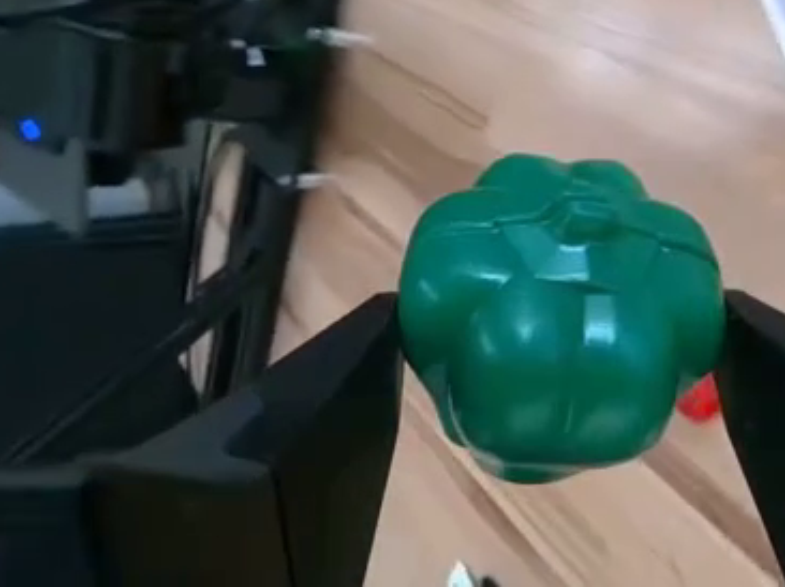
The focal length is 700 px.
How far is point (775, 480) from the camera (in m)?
0.09
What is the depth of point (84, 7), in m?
0.41
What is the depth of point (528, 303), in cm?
8.8
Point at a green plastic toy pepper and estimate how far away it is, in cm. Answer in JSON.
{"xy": [560, 273], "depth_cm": 9.1}
